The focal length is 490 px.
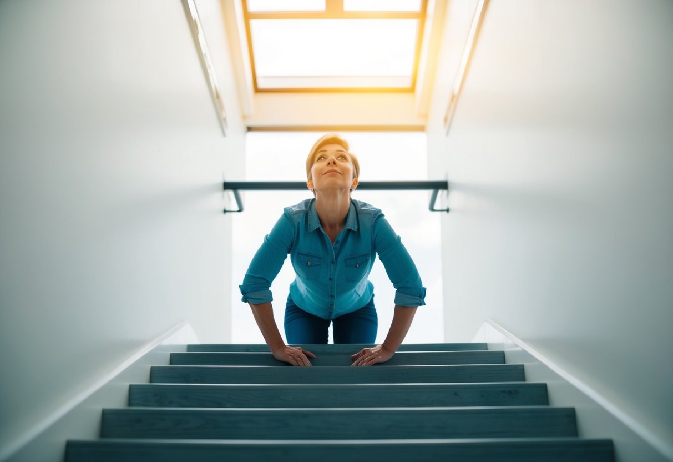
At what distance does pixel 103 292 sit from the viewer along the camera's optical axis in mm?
1618

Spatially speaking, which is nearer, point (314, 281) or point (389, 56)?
point (314, 281)

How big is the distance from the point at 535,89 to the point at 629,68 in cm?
74

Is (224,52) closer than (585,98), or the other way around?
(585,98)

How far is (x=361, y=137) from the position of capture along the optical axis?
5.47 meters

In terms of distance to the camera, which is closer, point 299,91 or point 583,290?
point 583,290

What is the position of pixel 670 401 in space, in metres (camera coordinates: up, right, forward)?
(-0.38, 0.75, 1.09)

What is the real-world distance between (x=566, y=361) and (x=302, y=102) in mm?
4316

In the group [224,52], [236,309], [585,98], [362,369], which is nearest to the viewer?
[585,98]

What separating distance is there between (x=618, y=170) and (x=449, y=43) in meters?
3.11

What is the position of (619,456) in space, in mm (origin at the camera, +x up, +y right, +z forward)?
(-561, 705, 1217)

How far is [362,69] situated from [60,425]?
4701 millimetres

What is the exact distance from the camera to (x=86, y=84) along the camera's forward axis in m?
1.48

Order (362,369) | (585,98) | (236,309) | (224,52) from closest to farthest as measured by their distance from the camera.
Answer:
(585,98), (362,369), (224,52), (236,309)

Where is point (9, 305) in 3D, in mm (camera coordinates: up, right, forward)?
(-167, -737, 1100)

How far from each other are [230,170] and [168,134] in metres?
1.99

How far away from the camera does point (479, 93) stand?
2.93 meters

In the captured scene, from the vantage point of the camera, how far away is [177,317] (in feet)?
8.51

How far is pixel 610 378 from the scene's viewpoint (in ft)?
4.45

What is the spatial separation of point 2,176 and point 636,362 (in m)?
1.57

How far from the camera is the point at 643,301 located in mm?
1208

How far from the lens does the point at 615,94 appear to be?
1.34 metres

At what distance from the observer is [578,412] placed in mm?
1443
